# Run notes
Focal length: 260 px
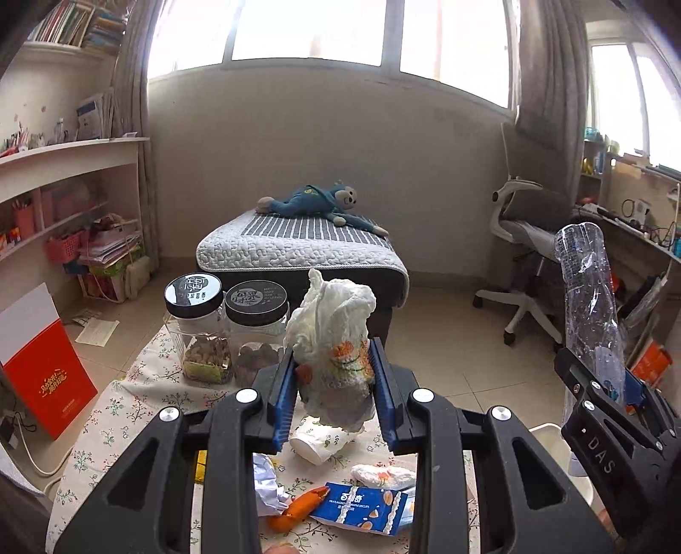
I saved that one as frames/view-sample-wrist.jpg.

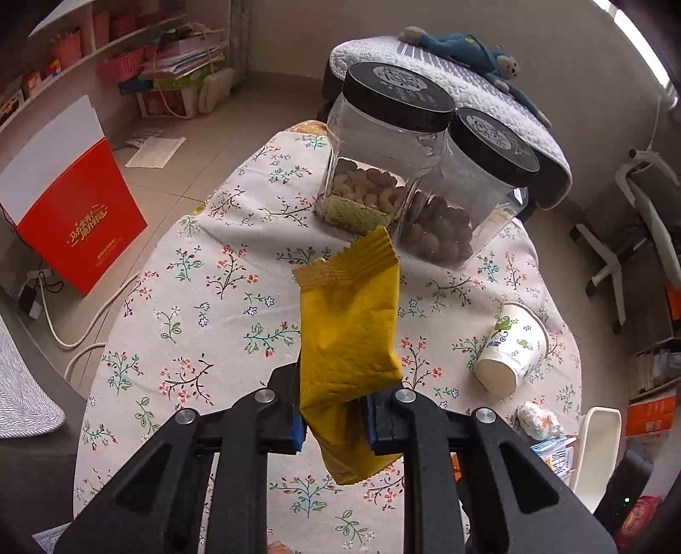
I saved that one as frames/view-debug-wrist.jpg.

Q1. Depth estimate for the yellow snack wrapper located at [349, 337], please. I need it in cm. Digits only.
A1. 6.9

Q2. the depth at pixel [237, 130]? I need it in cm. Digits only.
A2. 74.9

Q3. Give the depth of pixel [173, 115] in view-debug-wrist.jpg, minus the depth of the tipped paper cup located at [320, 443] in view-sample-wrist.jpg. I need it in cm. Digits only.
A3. 47.0

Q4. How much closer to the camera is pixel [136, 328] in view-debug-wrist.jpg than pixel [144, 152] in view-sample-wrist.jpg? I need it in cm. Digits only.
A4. 70.3

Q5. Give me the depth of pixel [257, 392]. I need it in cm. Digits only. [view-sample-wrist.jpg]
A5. 7.9

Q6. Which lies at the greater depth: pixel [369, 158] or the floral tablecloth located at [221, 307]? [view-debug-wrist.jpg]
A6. floral tablecloth located at [221, 307]

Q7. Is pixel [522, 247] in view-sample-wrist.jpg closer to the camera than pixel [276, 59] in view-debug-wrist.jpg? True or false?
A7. false

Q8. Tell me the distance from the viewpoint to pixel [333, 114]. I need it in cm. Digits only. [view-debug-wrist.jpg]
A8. 18.1

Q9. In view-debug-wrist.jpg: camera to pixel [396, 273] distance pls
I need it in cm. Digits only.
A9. 7.1

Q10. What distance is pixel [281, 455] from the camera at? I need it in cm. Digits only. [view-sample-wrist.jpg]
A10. 29.3

